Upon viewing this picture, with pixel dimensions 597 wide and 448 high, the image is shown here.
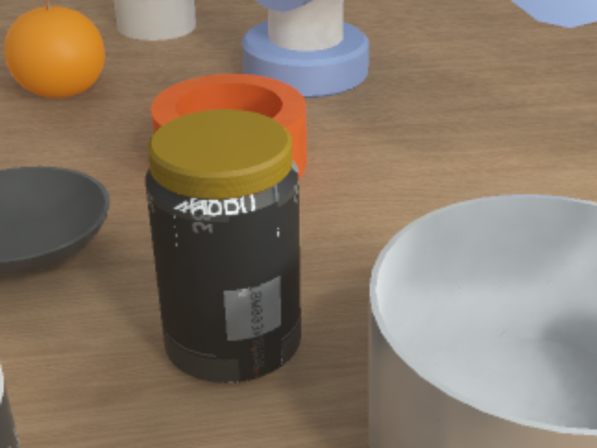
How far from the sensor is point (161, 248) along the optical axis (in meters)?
0.454

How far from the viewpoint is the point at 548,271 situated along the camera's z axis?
0.484 meters

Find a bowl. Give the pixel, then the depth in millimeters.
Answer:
[13, 219], 622 millimeters

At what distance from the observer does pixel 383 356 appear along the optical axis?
1.243ft

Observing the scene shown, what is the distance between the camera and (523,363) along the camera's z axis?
1.610ft

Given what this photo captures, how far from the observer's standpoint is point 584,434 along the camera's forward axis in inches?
12.74

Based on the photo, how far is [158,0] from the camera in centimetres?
87.6

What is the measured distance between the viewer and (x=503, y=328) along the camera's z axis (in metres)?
0.506
